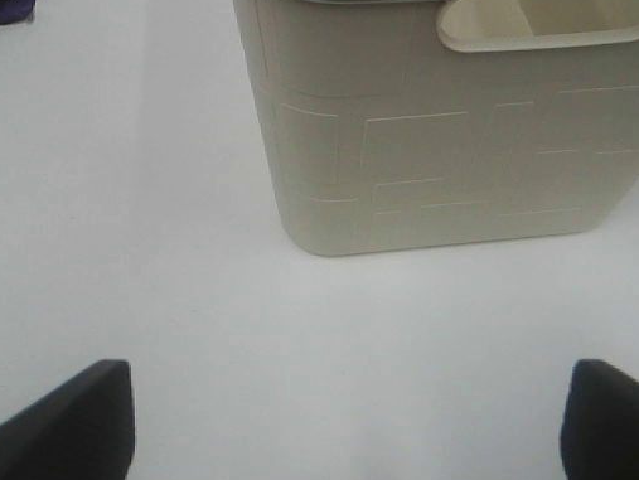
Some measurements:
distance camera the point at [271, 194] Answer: 42.2 centimeters
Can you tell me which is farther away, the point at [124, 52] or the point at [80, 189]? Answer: the point at [124, 52]
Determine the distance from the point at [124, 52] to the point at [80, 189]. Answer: 13.2 centimeters
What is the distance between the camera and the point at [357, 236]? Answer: 37.3 centimeters
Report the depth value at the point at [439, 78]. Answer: 26.0 centimeters
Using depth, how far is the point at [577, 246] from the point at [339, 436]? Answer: 19.7 centimeters
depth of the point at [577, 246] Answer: 40.1 centimeters
